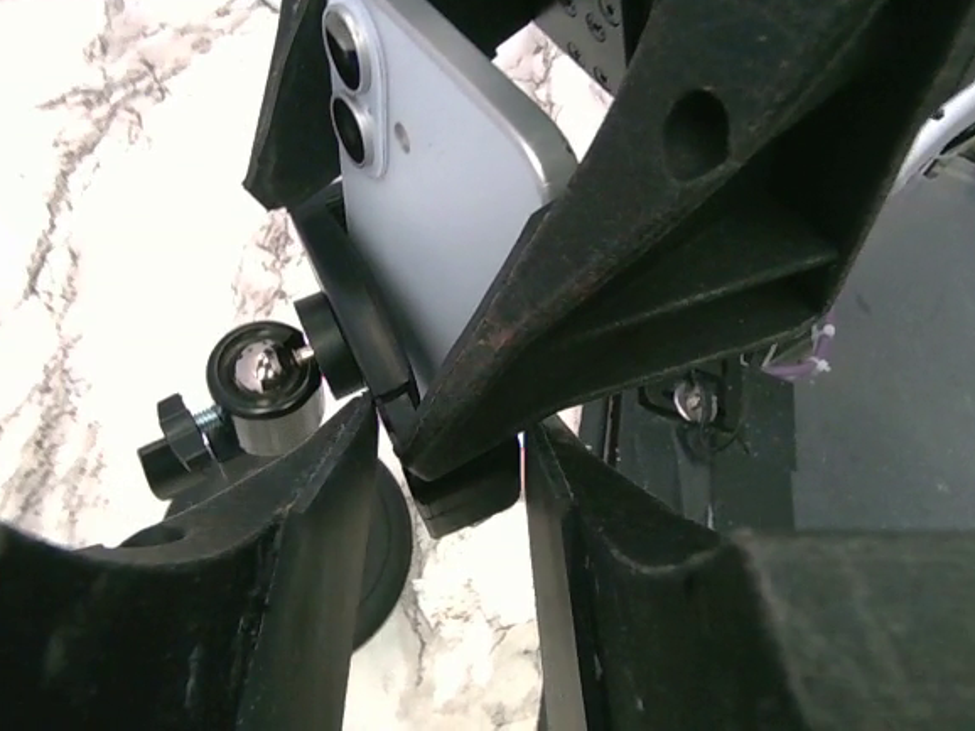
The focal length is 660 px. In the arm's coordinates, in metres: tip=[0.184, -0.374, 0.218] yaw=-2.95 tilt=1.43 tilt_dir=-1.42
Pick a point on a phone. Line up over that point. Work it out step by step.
Phone: pixel (449, 156)
Going straight down, the gripper lands at: (450, 417)
Offset right in the image ~ -0.014 m
Offset up in the image ~ 0.020 m
Image right, in the arm's axes = (cos(yaw), sin(yaw)) = (cos(-2.95), sin(-2.95)) = (-0.982, -0.190)
Image up, in the arm's axes = (-sin(yaw), cos(yaw)) = (0.190, -0.982)
Move = offset right * image right + offset up * image up = -0.014 * (-0.982, -0.190) + 0.020 * (0.190, -0.982) = (0.018, -0.017) m
Target = tip + move = (0.184, -0.374) + (0.018, -0.017) = (0.202, -0.391) m
Length of the move = sqrt(0.018**2 + (-0.017)**2) = 0.025 m
Lined up before moving (within 0.02 m)? 0.025 >= 0.02, so no
